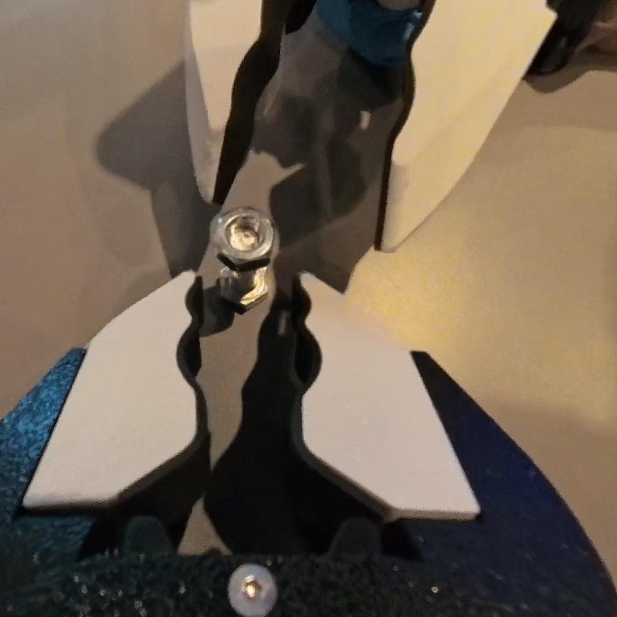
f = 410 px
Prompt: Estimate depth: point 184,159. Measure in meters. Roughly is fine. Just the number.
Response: 0.16

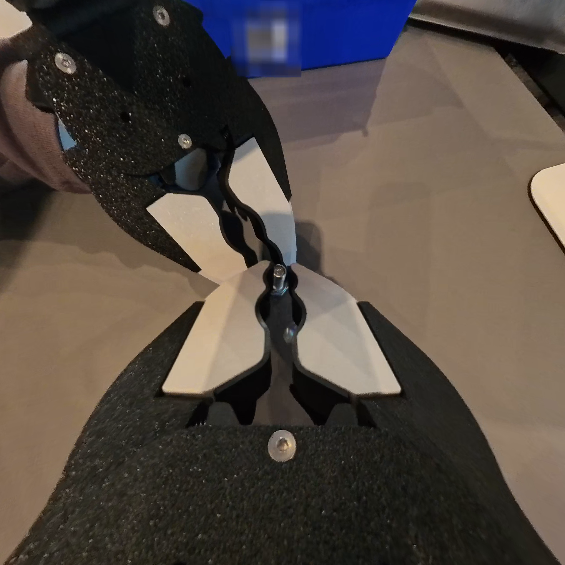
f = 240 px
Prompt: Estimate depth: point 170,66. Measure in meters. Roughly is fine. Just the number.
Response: 0.10

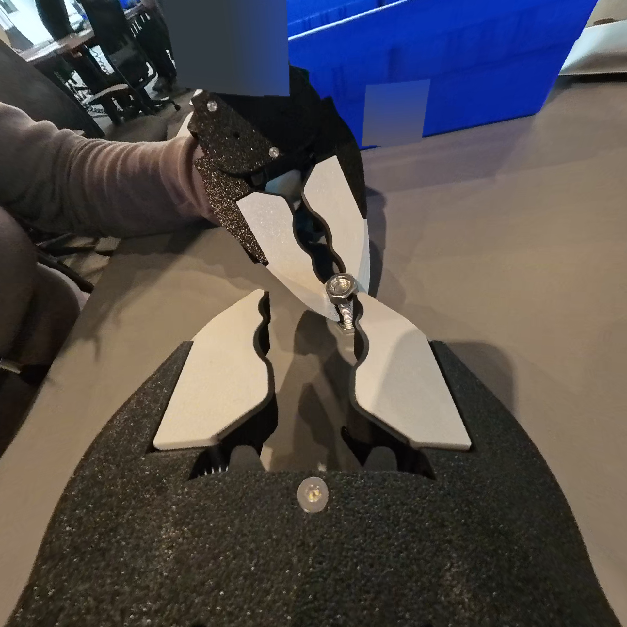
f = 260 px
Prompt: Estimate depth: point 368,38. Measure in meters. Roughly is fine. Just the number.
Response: 0.20

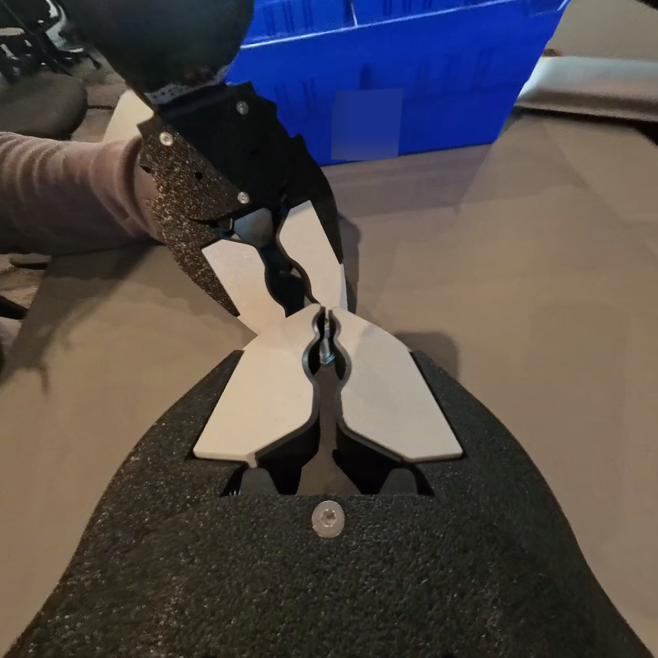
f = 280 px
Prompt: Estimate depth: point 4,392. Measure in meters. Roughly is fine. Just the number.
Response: 0.21

